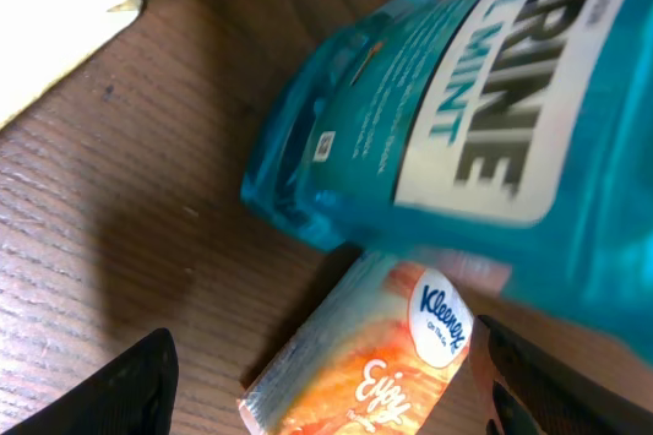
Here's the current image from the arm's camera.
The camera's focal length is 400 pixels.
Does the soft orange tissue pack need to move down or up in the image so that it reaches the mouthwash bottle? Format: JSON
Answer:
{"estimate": "up"}
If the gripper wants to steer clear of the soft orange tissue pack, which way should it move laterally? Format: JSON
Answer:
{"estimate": "left"}
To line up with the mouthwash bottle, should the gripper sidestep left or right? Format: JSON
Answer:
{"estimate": "right"}
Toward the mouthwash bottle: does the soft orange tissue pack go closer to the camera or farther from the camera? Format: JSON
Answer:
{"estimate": "closer"}
